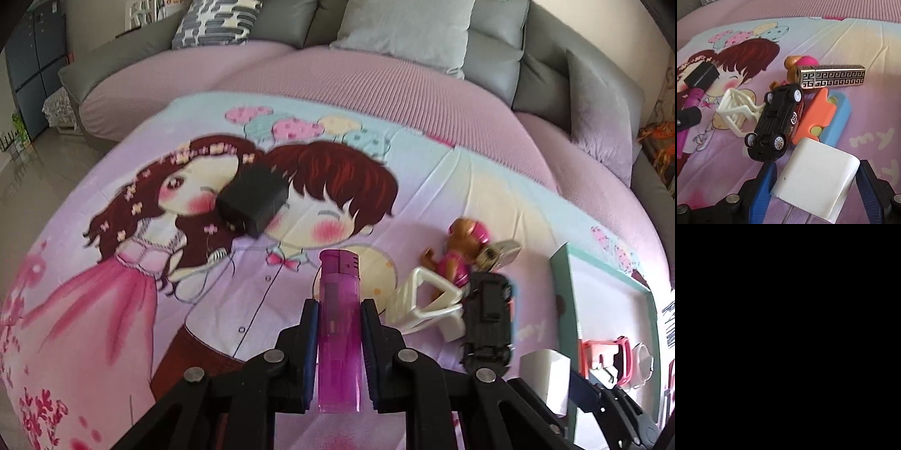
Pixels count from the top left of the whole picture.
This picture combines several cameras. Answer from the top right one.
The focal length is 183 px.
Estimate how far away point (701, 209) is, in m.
0.068
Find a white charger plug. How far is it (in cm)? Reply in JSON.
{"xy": [815, 184], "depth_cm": 9.6}
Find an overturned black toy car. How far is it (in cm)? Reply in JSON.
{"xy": [775, 126], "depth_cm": 14.1}
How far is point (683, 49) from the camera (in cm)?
40.6
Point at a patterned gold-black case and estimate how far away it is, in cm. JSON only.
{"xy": [832, 78], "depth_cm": 18.7}
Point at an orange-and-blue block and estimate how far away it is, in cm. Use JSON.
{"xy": [826, 117], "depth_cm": 16.7}
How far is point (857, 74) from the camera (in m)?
0.198
